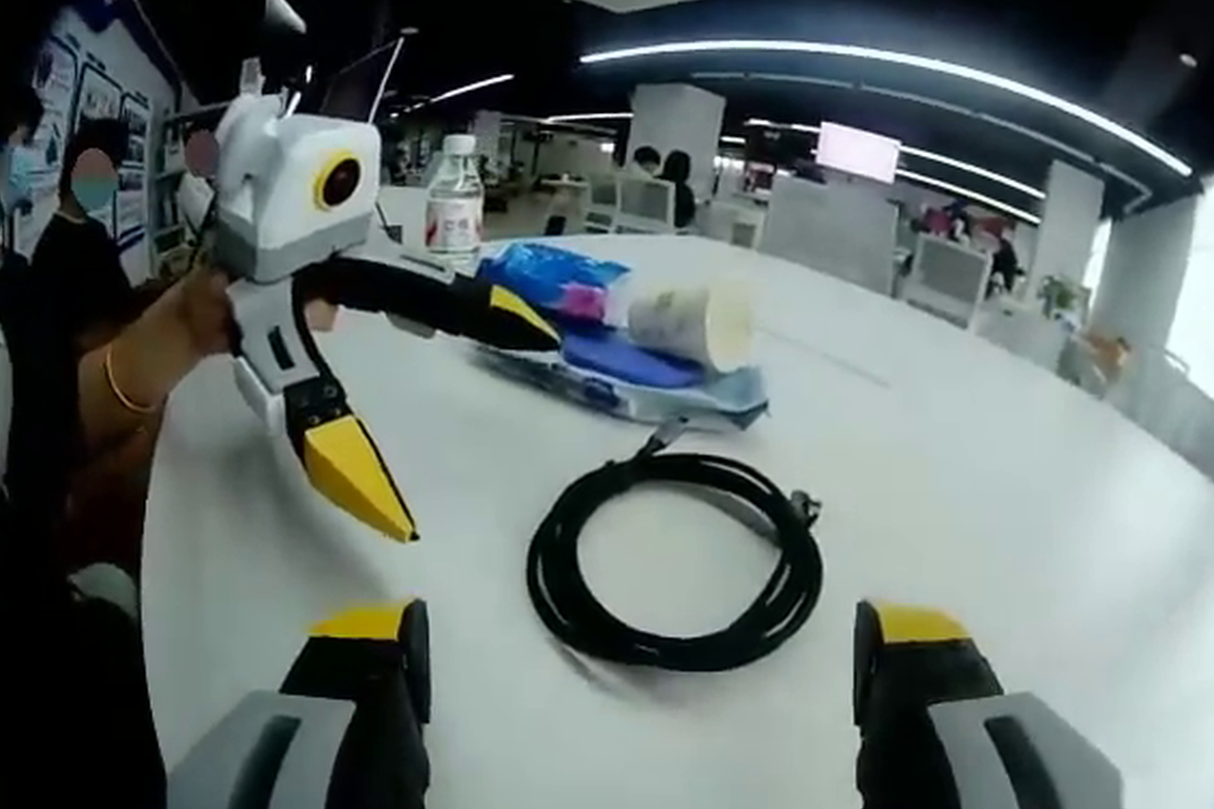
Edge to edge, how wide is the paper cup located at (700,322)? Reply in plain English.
About 5.2 cm.

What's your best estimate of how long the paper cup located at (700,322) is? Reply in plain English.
I make the paper cup located at (700,322) about 9.6 cm.

